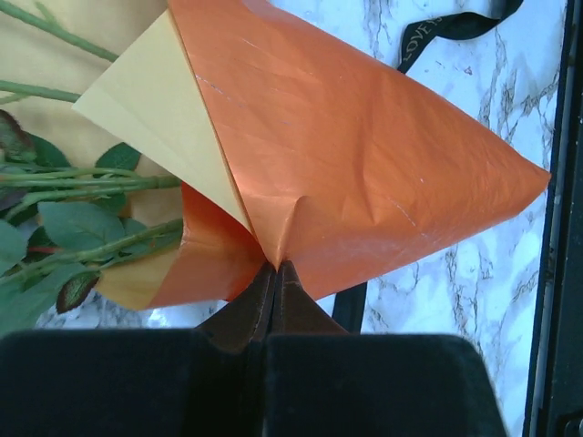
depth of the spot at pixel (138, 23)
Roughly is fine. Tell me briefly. Close to 201 mm.
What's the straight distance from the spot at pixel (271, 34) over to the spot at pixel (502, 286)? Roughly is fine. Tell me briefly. About 313 mm apart.
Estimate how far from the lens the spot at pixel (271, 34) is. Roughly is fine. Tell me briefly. Roughly 140 mm from the viewpoint.
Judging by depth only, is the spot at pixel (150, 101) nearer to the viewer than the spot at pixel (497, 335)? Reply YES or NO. YES
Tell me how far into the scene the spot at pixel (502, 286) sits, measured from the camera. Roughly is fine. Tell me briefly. Close to 334 mm.
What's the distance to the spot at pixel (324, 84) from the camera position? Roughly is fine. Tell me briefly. Estimated at 149 mm.
